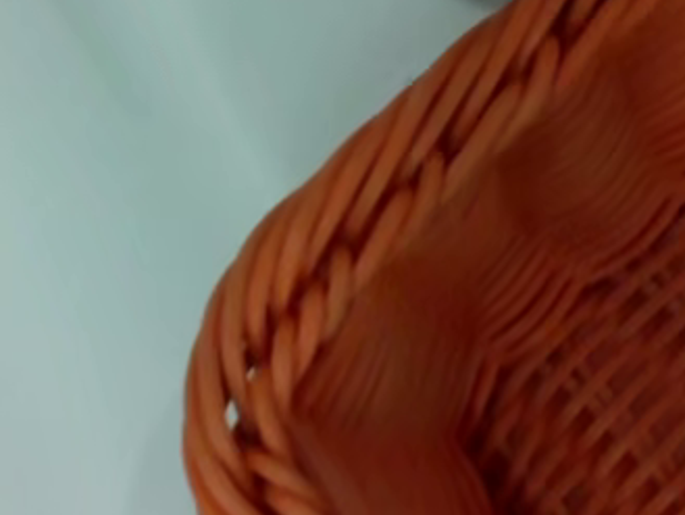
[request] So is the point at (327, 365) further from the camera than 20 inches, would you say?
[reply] no
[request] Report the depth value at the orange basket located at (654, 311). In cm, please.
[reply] Roughly 22.6 centimetres.
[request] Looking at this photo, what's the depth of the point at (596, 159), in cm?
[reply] Roughly 20.0 centimetres.
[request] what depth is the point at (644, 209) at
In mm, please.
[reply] I'd estimate 220 millimetres.
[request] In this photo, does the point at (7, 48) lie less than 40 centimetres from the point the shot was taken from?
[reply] yes
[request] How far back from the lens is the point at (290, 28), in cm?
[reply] The point at (290, 28) sits about 25.3 centimetres away.
